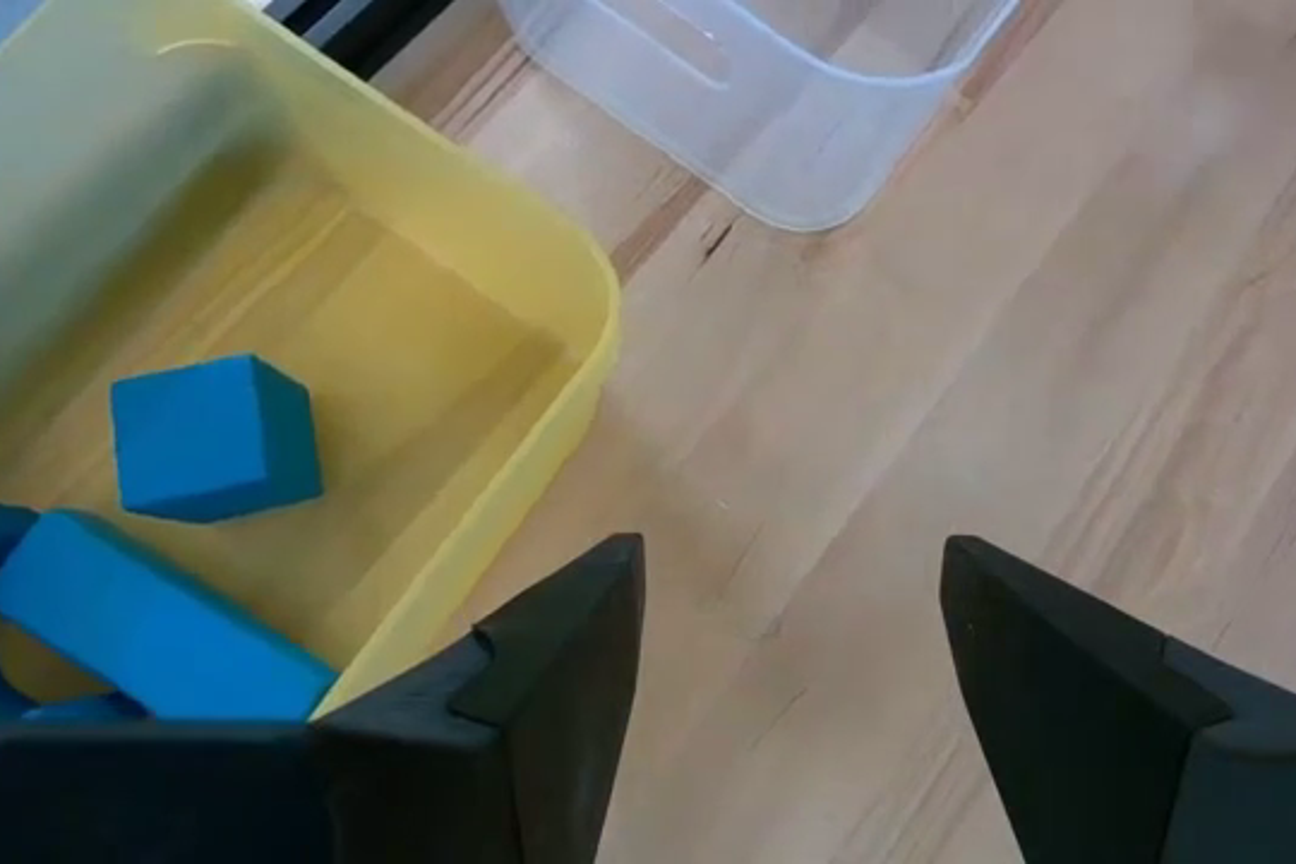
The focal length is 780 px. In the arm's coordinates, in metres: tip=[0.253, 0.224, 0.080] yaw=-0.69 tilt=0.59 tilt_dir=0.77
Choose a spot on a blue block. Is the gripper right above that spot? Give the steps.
Blue block: at (94, 596)
Where the gripper would land: (754, 596)
Error right in the image ~ -0.148 m
Error up in the image ~ 0.000 m
Image right, in the arm's axes = (cos(yaw), sin(yaw)) = (cos(-0.69), sin(-0.69)) = (0.771, -0.637)
Image up, in the arm's axes = (-sin(yaw), cos(yaw)) = (0.637, 0.771)
Move = error right * image right + error up * image up = -0.148 * (0.771, -0.637) + 0.000 * (0.637, 0.771) = (-0.114, 0.094) m
Target = tip + move = (0.253, 0.224) + (-0.114, 0.094) = (0.139, 0.318) m
Length of the move = sqrt((-0.114)**2 + 0.094**2) = 0.148 m
Lined up (within 0.02 m)? 0.148 >= 0.02, so no
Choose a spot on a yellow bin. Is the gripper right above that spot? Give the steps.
Yellow bin: at (222, 212)
Where the gripper would land: (754, 596)
Error right in the image ~ -0.140 m
Error up in the image ~ 0.099 m
Image right, in the arm's axes = (cos(yaw), sin(yaw)) = (cos(-0.69), sin(-0.69)) = (0.771, -0.637)
Image up, in the arm's axes = (-sin(yaw), cos(yaw)) = (0.637, 0.771)
Move = error right * image right + error up * image up = -0.140 * (0.771, -0.637) + 0.099 * (0.637, 0.771) = (-0.045, 0.166) m
Target = tip + move = (0.253, 0.224) + (-0.045, 0.166) = (0.208, 0.390) m
Length of the move = sqrt((-0.045)**2 + 0.166**2) = 0.172 m
Lined up (within 0.02 m)? 0.172 >= 0.02, so no
